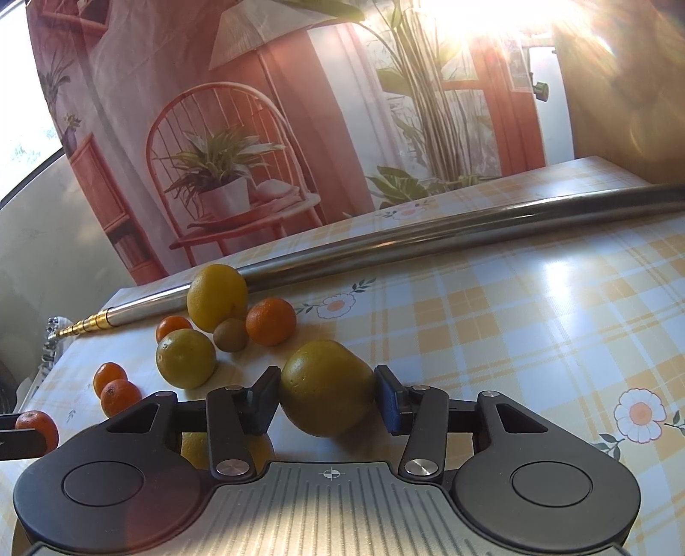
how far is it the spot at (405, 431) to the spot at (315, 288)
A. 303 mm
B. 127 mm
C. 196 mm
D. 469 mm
C

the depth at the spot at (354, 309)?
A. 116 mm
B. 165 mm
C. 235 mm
C

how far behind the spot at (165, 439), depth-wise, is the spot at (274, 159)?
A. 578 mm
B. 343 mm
A

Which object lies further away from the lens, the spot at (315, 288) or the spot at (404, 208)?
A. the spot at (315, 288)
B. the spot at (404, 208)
B

